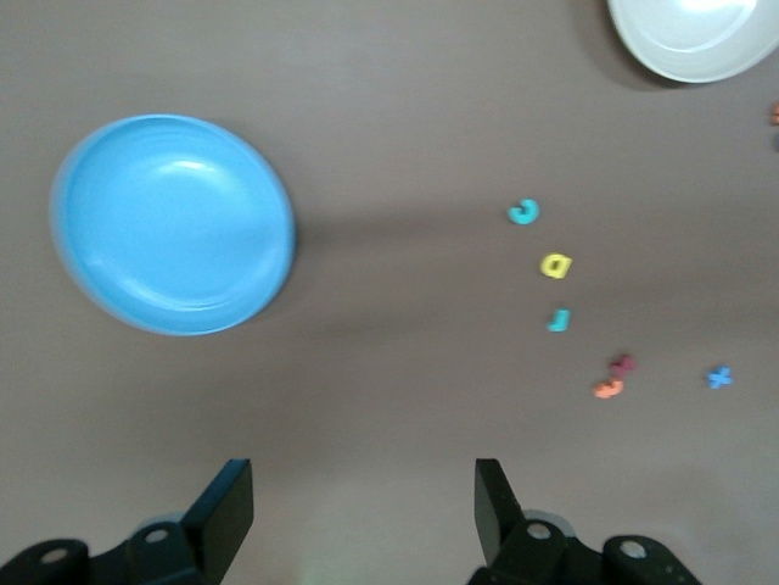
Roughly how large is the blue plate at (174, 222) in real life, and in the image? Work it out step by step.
True size ≈ 22.1 cm
Opposite edges: (51, 224), (293, 224)
Size in the image = 293 − 51 = 242 px
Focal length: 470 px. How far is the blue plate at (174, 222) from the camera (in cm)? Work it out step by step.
Distance = focal length × true size / size in the image = 470 × 22.1 / 242 = 42.9 cm
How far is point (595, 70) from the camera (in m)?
0.440
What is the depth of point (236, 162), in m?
0.419
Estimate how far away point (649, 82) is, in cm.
45.0
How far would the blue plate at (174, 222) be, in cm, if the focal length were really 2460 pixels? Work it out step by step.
Distance = focal length × true size / size in the image = 2460 × 22.1 / 242 = 224.7 cm
